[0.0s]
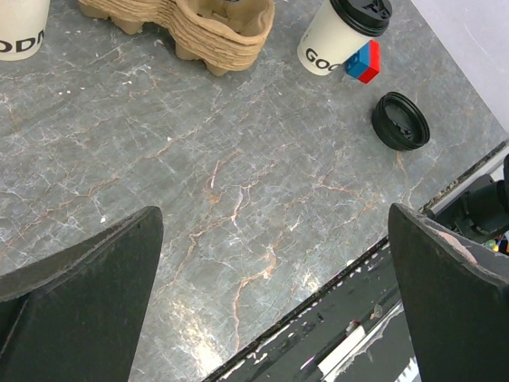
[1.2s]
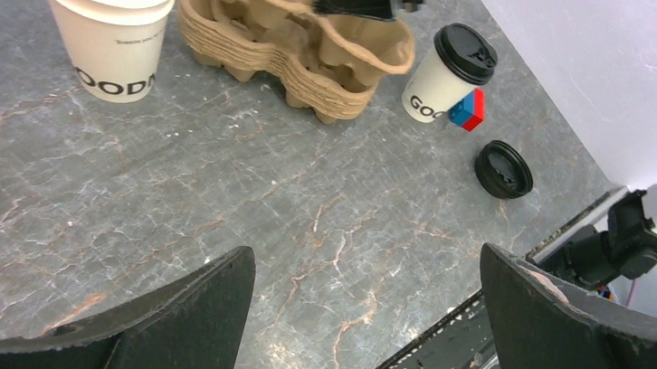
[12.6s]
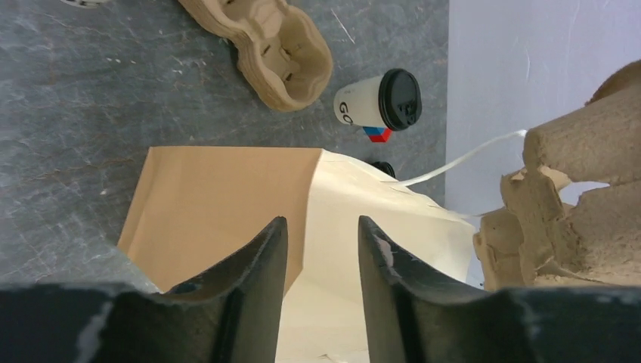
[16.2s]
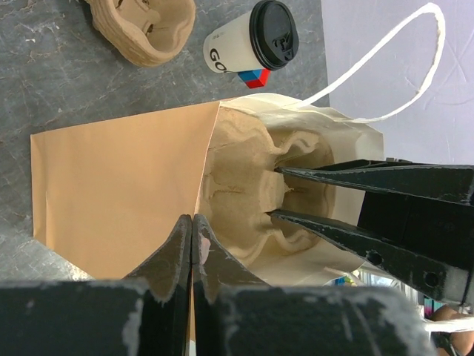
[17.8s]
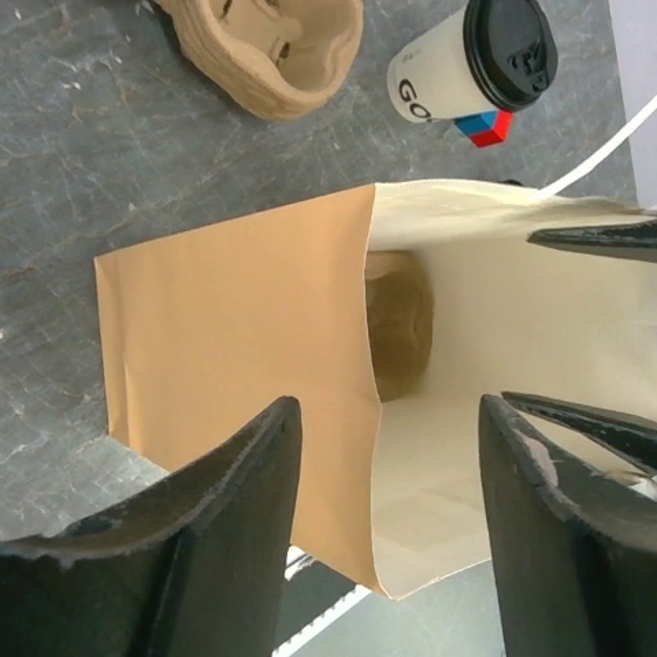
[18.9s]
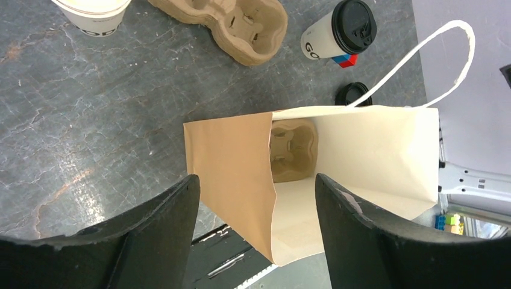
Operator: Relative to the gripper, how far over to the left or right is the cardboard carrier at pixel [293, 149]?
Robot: 6.5 centimetres to the right
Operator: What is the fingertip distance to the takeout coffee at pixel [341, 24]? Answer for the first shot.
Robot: 38.6 centimetres
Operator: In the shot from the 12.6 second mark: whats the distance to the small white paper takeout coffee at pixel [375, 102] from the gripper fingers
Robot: 34.3 centimetres
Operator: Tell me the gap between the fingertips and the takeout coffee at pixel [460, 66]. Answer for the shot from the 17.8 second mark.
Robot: 34.9 centimetres
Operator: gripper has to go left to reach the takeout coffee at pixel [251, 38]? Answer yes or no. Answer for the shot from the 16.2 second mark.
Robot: no
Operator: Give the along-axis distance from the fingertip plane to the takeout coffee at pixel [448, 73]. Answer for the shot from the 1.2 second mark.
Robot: 34.6 centimetres
